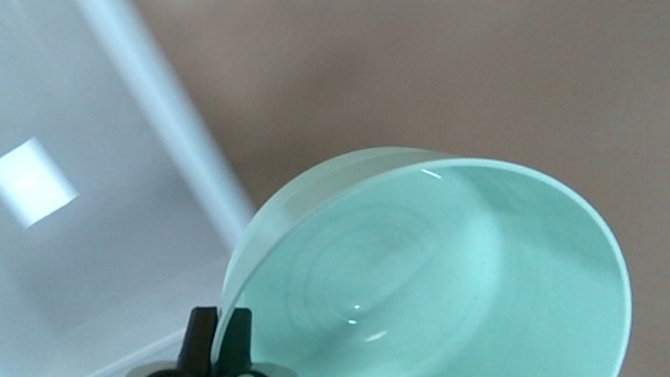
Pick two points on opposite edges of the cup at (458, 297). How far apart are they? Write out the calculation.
True size: about 12.2 cm
Edge pixels: (252, 223), (622, 356)
Apparent size = sqrt((622 - 252)^2 + (356 - 223)^2) = 393 px
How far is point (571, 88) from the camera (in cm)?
34.9
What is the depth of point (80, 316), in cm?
38.1
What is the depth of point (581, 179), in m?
0.371
